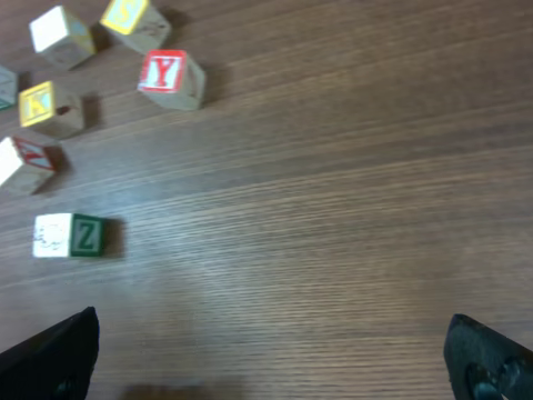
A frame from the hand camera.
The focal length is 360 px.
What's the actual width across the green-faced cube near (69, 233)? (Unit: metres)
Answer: Something like 0.028 metres.
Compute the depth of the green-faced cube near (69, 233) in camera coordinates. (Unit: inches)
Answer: Around 9.4 inches.
